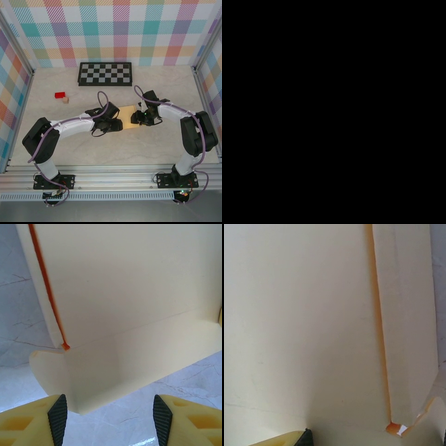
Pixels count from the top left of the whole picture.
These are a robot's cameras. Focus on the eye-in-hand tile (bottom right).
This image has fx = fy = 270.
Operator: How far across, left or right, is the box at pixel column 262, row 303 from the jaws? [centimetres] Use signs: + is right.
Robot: -4
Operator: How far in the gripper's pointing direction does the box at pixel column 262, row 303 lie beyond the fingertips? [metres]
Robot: 0.02
